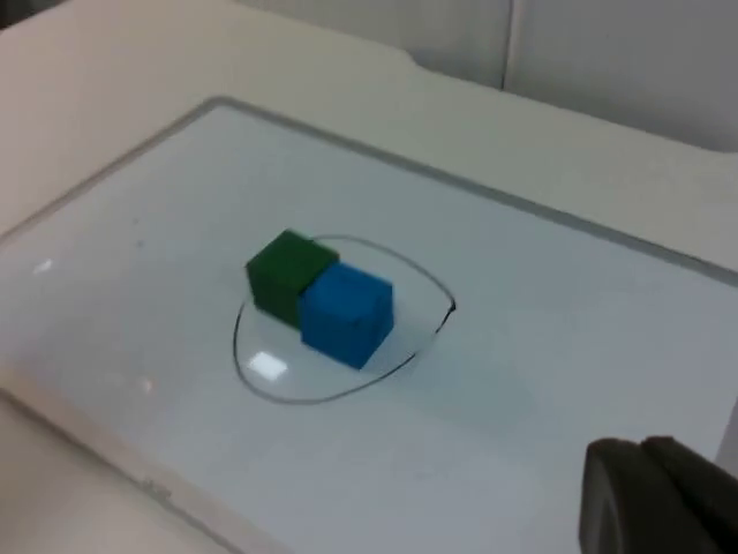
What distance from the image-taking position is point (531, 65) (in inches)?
31.03

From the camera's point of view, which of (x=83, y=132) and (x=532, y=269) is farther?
(x=83, y=132)

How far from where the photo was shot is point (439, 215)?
2.055ft

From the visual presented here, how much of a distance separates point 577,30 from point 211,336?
1.649 ft

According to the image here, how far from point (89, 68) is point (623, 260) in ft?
2.050

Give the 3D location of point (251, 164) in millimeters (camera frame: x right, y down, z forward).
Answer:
(-112, -128, 680)

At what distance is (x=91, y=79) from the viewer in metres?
0.801

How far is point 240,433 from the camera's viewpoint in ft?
1.514

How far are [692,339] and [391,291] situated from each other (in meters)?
0.228

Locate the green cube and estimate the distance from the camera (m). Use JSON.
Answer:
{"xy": [283, 271], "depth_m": 0.499}

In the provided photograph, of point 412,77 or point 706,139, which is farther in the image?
point 412,77

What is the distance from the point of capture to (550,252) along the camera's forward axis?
0.592 metres

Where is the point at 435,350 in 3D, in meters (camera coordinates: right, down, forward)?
(0.050, 0.039, 0.513)

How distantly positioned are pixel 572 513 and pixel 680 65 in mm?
495

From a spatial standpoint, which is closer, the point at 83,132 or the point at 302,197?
the point at 302,197

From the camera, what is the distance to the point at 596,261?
583 millimetres

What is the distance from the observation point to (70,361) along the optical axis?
1.652 ft

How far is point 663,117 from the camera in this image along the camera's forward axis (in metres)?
0.749
